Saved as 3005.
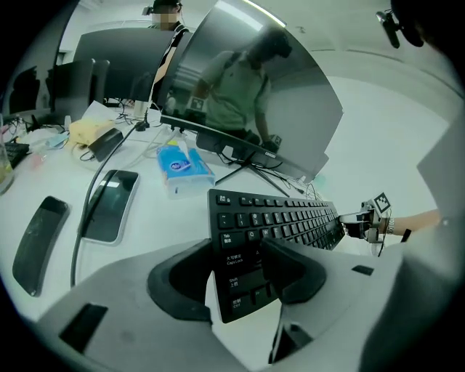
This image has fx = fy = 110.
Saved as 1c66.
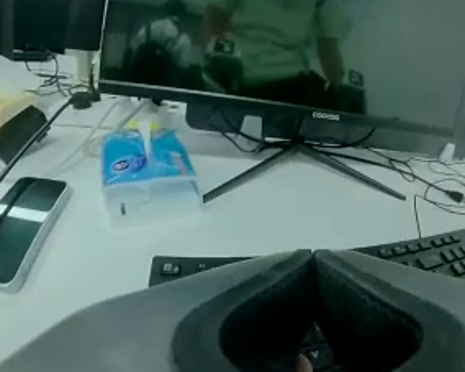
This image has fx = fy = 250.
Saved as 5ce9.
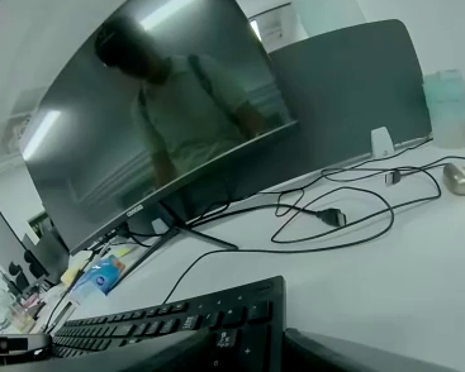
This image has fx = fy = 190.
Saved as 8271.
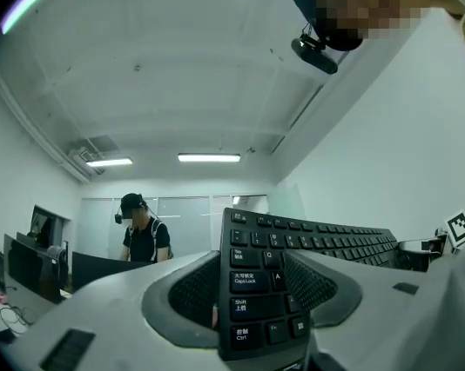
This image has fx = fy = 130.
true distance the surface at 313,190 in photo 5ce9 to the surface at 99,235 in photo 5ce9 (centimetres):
44.9
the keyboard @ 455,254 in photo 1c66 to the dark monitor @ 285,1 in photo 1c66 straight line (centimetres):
37.3
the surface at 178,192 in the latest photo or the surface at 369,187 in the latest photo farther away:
surface at 178,192 in the latest photo
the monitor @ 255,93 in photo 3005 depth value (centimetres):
20.8
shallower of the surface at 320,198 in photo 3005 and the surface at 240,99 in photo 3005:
surface at 240,99 in photo 3005
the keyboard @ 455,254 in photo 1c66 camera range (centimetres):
21.1
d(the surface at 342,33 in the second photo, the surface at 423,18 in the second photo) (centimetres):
15.9
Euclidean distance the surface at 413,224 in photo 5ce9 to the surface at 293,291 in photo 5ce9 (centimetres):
13.9
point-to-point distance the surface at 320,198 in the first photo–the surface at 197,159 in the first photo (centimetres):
82.5
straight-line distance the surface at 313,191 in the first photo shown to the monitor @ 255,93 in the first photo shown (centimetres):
73.3
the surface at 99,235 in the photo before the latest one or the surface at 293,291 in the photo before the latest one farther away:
surface at 99,235 in the photo before the latest one
